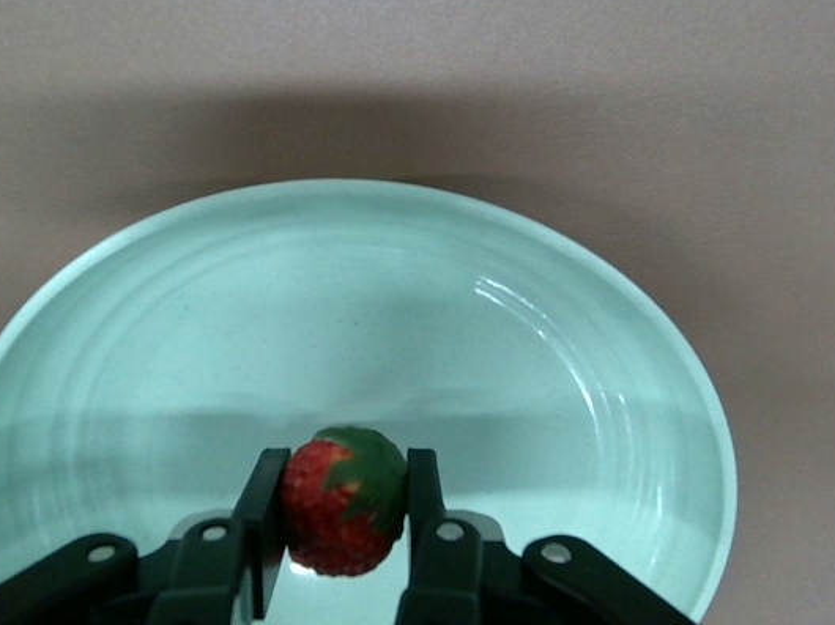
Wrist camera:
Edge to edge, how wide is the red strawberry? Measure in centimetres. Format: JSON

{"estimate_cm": 2.8}

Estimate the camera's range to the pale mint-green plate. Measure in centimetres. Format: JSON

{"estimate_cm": 16.0}

